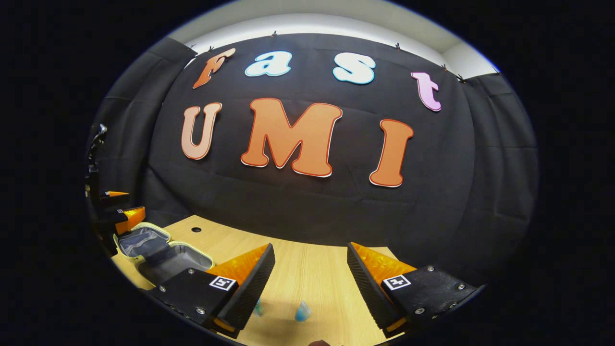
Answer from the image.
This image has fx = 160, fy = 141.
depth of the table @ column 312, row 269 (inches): 19.7
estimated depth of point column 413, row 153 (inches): 21.0
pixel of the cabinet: not visible
